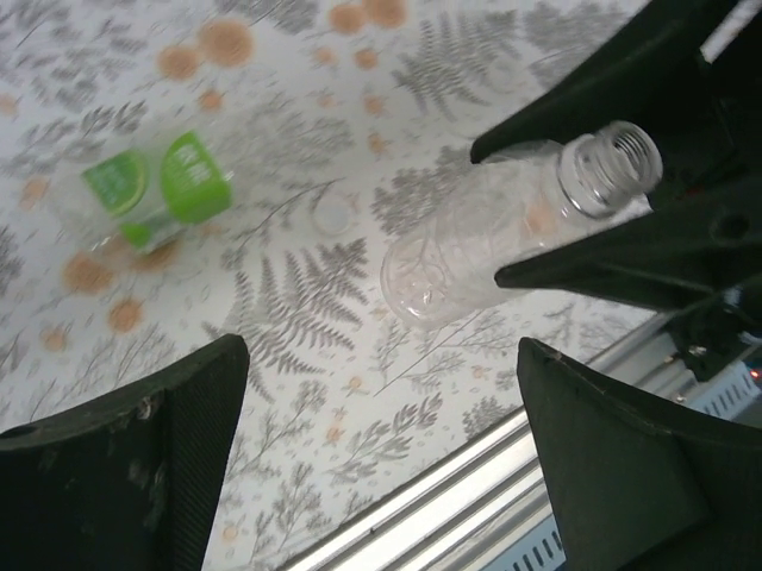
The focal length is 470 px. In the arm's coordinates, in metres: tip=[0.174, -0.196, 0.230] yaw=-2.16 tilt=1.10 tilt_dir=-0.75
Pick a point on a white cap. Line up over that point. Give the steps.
White cap: at (331, 214)
Spot straight below the gripper: (296, 367)
Offset right in the image ≈ 0.023 m
Offset up in the image ≈ 0.122 m
Image right, in the arm's axes = (cos(yaw), sin(yaw)) = (cos(-2.16), sin(-2.16)) = (-0.556, -0.831)
Image up, in the arm's axes = (-sin(yaw), cos(yaw)) = (0.831, -0.556)
Move = offset right * image right + offset up * image up = 0.023 * (-0.556, -0.831) + 0.122 * (0.831, -0.556) = (0.089, -0.087) m
Goal = tip + move = (0.174, -0.196) + (0.089, -0.087) = (0.263, -0.283) m
Length of the move = sqrt(0.089^2 + (-0.087)^2) = 0.124 m
Lined up to begin with (within 0.02 m)? 0.124 >= 0.02, so no
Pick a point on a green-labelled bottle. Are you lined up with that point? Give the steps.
Green-labelled bottle: at (156, 190)
Spot straight below the gripper: (296, 367)
Offset right in the image ≈ -0.099 m
Offset up in the image ≈ 0.105 m
Image right, in the arm's axes = (cos(yaw), sin(yaw)) = (cos(-2.16), sin(-2.16)) = (-0.556, -0.831)
Image up, in the arm's axes = (-sin(yaw), cos(yaw)) = (0.831, -0.556)
Move = offset right * image right + offset up * image up = -0.099 * (-0.556, -0.831) + 0.105 * (0.831, -0.556) = (0.142, 0.024) m
Goal = tip + move = (0.174, -0.196) + (0.142, 0.024) = (0.316, -0.172) m
Length of the move = sqrt(0.142^2 + 0.024^2) = 0.144 m
Lined up (within 0.02 m)? 0.144 >= 0.02, so no
